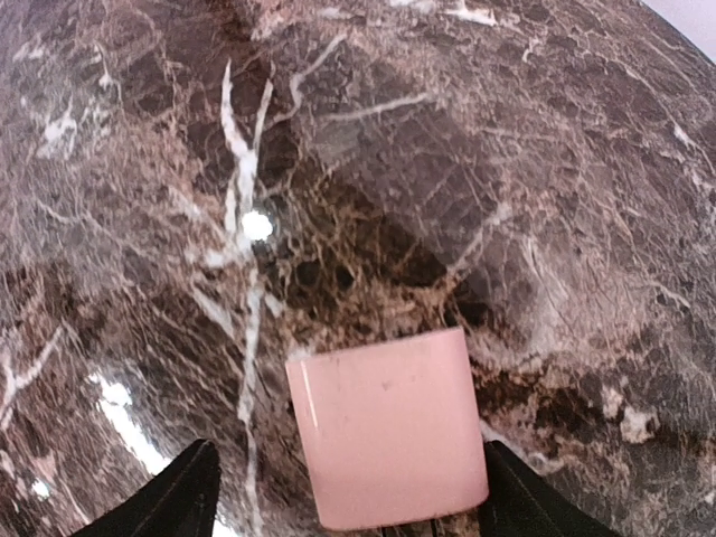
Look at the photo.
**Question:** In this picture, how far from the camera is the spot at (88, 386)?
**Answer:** about 11 cm

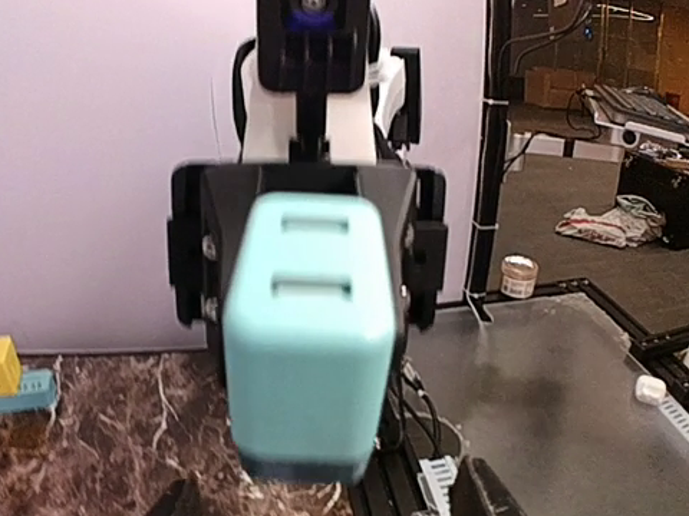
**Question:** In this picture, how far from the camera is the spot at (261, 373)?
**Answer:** about 7 cm

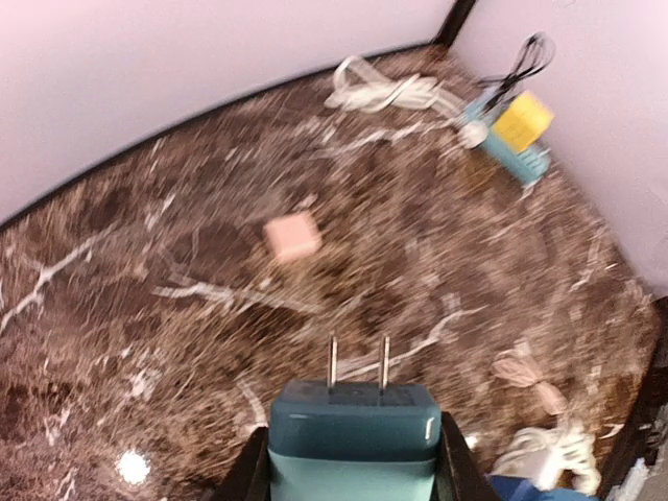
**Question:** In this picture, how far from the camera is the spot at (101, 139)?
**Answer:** about 37 cm

